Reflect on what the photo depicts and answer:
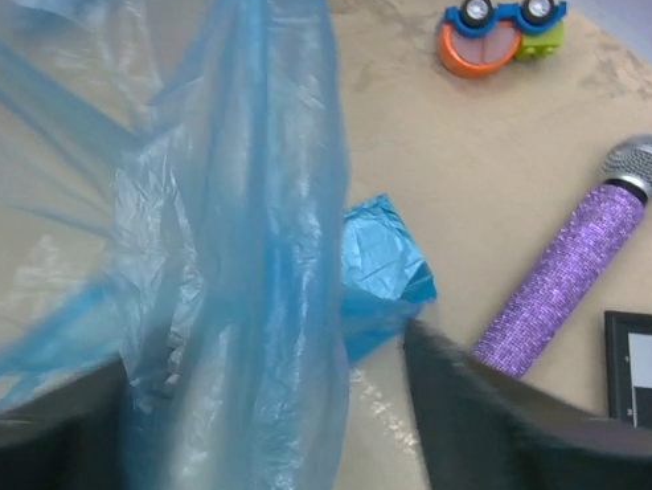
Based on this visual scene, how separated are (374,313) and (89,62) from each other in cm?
33.2

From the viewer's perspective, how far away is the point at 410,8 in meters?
0.499

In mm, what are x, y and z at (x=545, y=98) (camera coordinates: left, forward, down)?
(-188, 459, -125)

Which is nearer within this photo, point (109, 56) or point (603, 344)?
point (603, 344)

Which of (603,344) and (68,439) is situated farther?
(603,344)

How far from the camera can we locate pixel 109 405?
8.4cm

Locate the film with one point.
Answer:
(249, 274)

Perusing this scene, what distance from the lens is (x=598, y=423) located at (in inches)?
3.22

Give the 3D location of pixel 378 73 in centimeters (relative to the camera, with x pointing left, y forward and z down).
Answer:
(-4.7, 47.4, -15.3)

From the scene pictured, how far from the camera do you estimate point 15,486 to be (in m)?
0.056

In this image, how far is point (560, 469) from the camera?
61mm

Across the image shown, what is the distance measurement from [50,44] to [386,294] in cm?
37.0

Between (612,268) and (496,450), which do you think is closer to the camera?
(496,450)

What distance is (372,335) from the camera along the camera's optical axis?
0.391 m

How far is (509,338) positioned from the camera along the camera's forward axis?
358mm

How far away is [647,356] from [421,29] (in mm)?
330

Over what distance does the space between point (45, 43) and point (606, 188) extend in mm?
481

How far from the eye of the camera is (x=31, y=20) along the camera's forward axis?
46.2 centimetres

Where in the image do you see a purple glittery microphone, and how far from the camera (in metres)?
(566,274), 0.369 metres
